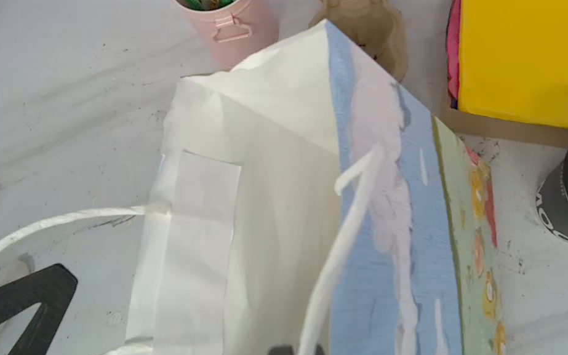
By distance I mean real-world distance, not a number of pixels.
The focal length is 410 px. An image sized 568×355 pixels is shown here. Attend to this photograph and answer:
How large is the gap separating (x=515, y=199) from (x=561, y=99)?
0.10 meters

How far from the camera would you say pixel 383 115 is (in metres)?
0.20

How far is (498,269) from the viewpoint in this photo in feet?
1.31

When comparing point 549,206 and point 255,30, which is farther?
point 255,30

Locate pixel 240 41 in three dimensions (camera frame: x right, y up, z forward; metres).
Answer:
(-0.048, 0.143, 0.449)

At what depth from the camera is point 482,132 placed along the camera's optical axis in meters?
0.42

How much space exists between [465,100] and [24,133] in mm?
538

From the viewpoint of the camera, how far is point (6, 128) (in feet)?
1.81

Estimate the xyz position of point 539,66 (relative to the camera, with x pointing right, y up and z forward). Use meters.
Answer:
(0.252, 0.104, 0.394)

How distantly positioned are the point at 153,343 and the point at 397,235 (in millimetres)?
137

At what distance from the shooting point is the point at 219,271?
0.802 feet

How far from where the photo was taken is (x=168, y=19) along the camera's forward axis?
546 millimetres

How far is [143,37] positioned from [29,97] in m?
0.17

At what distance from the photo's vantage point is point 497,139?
0.43 m

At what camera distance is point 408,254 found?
200 mm

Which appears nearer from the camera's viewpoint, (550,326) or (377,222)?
(377,222)

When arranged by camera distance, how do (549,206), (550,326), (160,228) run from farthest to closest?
(550,326) → (549,206) → (160,228)

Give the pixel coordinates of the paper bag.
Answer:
[251,168]
